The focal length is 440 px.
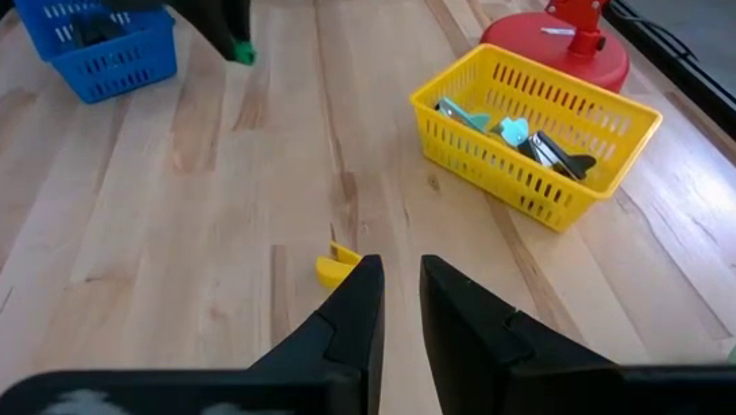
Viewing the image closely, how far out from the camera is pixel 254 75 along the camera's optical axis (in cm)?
44.4

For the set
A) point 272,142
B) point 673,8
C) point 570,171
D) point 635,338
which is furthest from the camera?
point 673,8

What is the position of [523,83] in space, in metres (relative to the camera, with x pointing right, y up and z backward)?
(0.131, 0.105, -0.370)

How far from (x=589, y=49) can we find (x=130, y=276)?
43.5 centimetres

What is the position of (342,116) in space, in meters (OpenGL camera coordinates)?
(-0.023, 0.082, -0.400)

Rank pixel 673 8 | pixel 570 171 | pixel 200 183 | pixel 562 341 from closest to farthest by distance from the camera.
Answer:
1. pixel 562 341
2. pixel 570 171
3. pixel 200 183
4. pixel 673 8

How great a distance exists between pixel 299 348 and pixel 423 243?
249mm

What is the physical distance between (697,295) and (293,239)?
10.58 inches

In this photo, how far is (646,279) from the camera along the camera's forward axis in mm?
290

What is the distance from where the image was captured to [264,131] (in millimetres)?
385

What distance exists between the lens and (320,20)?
51.7cm

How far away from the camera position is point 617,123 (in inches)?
13.16

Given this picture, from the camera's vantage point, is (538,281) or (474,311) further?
(538,281)

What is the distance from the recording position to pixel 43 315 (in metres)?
0.269

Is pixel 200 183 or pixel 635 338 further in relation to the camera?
pixel 200 183

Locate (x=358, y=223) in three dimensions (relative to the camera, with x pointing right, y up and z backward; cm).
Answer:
(-0.7, -1.2, -31.9)

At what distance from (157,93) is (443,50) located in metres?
0.296

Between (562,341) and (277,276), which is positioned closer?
(562,341)

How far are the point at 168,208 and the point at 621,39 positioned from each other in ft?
1.666

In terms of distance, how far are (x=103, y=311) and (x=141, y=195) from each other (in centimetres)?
9.8

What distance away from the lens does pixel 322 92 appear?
42.3 cm

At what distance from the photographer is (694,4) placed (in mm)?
2593

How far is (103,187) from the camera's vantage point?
1.117 ft
